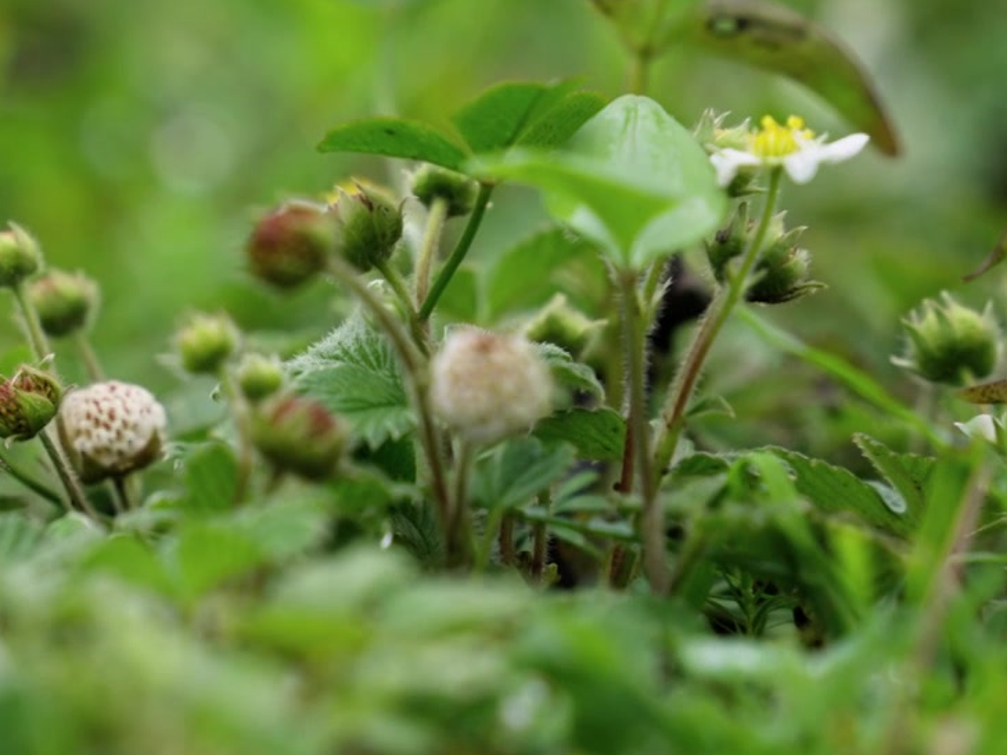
Teleop here, how wide is the unripe white strawberry @ (x=488, y=384) so I can set the jaws? Measure in mm.

11 mm

What's the spatial distance between the unripe white strawberry @ (x=488, y=384) and the slender green stem @ (x=709, y=330)? Measure in mm.

37 mm

how long is the white strawberry flower @ (x=779, y=150)
Measure in mm.

15 mm

Give the depth of the unripe white strawberry @ (x=488, y=384) relative to the camera. Measure in mm.

208 mm

At what distance from the camera does the slender green stem @ (x=709, y=330) appear? Measure in mm.

236 mm

